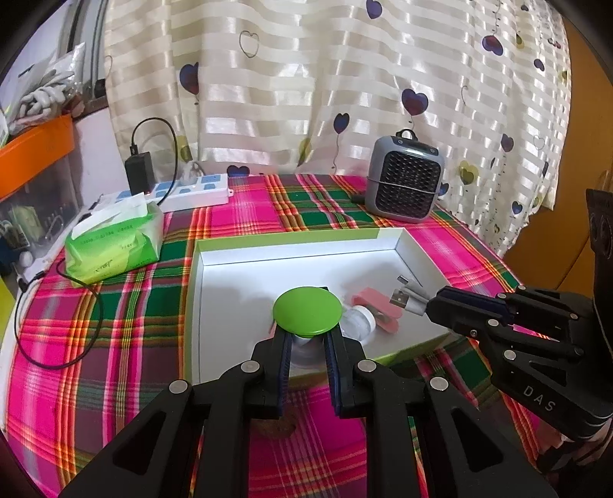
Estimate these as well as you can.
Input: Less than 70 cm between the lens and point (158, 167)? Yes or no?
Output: yes
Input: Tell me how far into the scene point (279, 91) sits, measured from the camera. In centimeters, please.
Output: about 34.0 cm
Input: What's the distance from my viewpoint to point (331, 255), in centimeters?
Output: about 27.2 cm
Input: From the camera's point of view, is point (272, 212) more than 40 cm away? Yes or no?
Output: no
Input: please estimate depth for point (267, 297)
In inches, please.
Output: about 8.6 in
